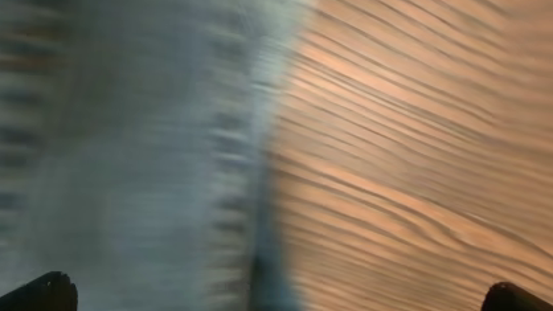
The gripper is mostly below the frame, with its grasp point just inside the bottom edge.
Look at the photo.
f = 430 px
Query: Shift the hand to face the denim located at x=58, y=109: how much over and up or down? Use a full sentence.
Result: To aim the arm at the denim located at x=58, y=109, jog it 9.1 centimeters left and 0.8 centimeters up.
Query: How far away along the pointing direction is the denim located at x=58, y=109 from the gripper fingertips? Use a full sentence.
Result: In the gripper's forward direction, the gap from the tips to the denim located at x=58, y=109 measures 9.3 centimeters.
